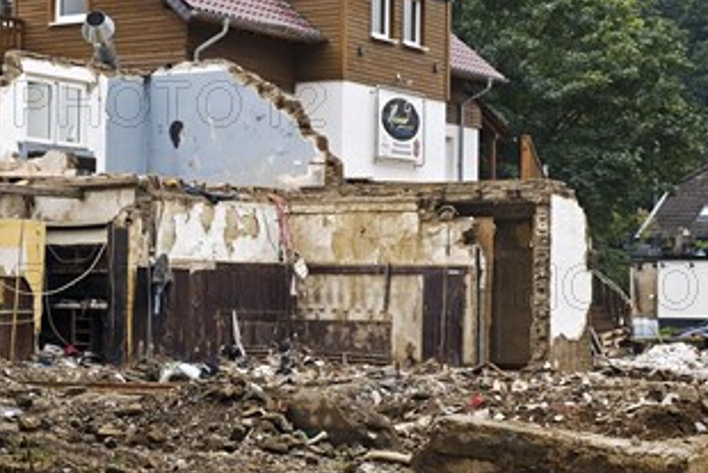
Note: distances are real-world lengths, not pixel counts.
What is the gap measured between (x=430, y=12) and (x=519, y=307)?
41.8ft

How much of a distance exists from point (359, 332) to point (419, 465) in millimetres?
15482

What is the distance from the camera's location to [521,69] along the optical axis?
2069 inches

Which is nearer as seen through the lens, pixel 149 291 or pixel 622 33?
pixel 149 291

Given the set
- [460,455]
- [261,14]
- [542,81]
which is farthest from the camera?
[542,81]

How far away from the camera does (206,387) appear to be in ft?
60.0

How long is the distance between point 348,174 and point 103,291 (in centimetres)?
1167

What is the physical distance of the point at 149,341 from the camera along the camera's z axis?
25.9 meters

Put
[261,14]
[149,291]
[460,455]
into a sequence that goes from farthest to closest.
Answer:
[261,14] > [149,291] > [460,455]

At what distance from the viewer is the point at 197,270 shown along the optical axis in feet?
88.2

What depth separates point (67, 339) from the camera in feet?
85.8

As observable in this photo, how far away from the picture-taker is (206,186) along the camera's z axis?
2747 cm

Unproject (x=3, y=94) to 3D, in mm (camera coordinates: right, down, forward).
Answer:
(-5742, -2317, 29201)

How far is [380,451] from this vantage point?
16.2m

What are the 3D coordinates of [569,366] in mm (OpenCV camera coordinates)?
(3377, 2037, 28659)

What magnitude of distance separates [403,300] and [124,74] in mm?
7579

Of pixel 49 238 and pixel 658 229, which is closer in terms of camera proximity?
pixel 49 238

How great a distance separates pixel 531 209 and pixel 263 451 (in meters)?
13.0

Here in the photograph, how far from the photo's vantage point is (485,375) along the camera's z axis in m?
24.9

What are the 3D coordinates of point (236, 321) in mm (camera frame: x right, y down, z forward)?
(-1795, 1290, 27512)

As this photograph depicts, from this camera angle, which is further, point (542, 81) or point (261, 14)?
point (542, 81)

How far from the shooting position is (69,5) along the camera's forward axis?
3543cm

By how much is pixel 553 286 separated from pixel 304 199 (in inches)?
163
